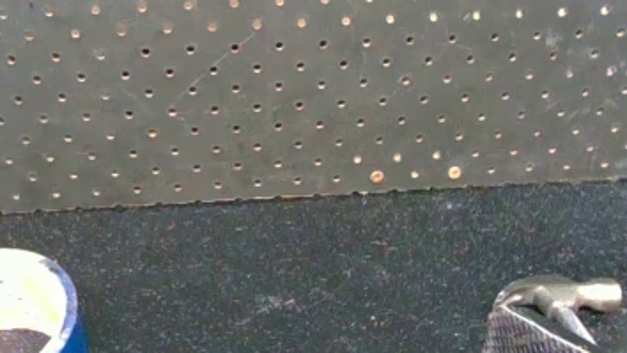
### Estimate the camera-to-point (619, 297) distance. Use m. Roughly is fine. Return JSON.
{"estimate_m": 0.32}

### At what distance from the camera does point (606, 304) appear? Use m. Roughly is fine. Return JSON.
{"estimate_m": 0.31}

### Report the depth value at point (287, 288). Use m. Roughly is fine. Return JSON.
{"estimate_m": 0.32}

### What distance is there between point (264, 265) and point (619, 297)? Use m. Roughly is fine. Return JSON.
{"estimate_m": 0.18}

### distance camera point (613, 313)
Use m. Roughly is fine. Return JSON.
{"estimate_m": 0.32}

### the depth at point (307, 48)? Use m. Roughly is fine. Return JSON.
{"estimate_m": 0.33}

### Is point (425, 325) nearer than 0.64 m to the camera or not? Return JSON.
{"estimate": true}

